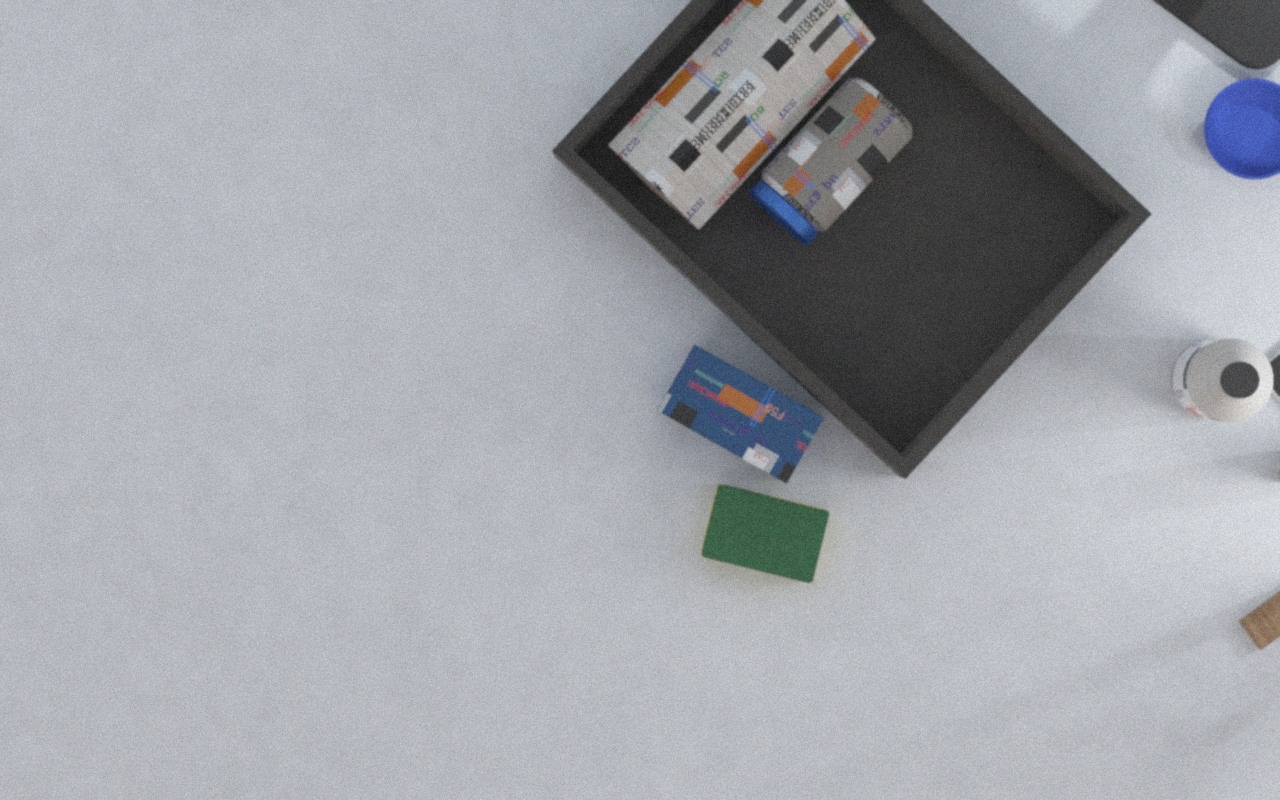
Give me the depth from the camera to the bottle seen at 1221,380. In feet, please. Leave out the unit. 9.0
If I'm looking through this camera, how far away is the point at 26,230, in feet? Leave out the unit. 9.5
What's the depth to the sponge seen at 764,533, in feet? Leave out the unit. 9.4
